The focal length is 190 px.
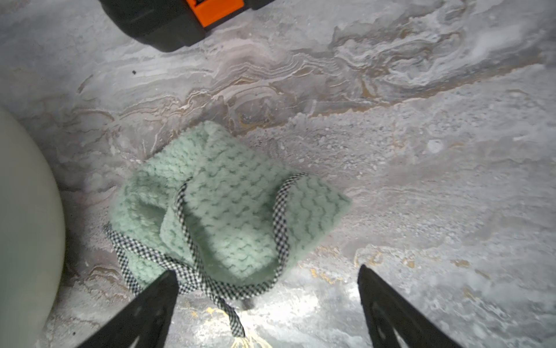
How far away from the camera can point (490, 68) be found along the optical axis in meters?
0.141

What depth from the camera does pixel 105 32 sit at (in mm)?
193

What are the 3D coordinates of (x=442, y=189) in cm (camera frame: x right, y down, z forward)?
(12.8, 1.3, 14.3)

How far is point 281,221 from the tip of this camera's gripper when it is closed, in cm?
3.1

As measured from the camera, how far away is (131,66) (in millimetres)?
187

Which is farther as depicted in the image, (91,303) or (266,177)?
(91,303)

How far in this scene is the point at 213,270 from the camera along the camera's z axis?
13.8 cm

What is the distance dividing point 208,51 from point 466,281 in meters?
0.264

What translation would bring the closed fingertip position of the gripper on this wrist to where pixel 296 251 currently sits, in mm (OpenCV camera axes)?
(16, -5, 22)

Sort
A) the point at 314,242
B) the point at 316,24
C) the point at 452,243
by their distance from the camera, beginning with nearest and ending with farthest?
1. the point at 314,242
2. the point at 452,243
3. the point at 316,24

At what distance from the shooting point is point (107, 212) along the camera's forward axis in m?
0.186

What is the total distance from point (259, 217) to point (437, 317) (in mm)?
147

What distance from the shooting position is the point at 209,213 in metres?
0.129

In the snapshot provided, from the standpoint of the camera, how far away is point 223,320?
0.165 meters

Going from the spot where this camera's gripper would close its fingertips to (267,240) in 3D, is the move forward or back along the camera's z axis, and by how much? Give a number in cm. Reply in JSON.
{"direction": "forward", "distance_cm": 3.7}

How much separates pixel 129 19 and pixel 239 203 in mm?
138

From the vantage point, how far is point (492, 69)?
0.463 feet

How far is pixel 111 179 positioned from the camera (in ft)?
0.612

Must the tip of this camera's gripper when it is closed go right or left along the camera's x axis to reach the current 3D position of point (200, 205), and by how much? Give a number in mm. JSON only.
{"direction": "left", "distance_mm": 46}

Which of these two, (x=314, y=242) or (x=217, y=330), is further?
(x=217, y=330)

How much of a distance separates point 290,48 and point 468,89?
137 mm

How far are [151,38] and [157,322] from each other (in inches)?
6.82

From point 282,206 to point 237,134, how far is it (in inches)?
3.10

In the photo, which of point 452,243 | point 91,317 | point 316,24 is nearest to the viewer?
point 452,243

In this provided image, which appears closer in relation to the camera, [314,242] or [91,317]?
[314,242]

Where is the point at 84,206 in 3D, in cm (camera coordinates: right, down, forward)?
(-18.0, 3.3, 19.0)

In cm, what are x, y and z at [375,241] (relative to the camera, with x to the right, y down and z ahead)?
(8.1, 5.1, 14.9)
